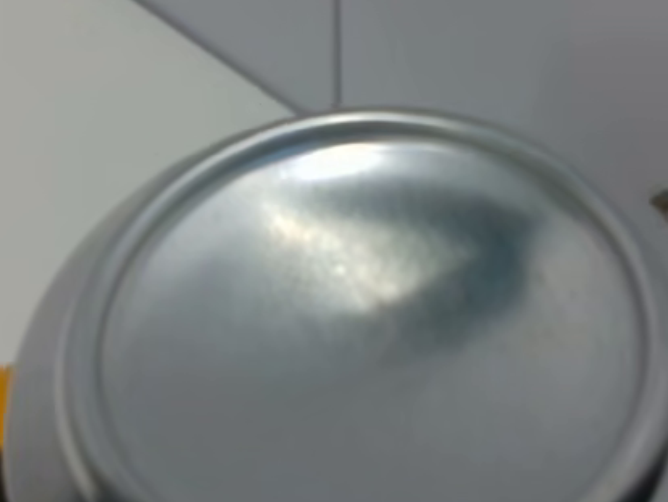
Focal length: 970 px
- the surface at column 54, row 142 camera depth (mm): 365
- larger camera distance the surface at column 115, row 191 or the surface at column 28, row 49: surface at column 28, row 49
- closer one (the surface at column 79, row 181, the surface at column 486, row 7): surface at column 486, row 7
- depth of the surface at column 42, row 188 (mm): 347
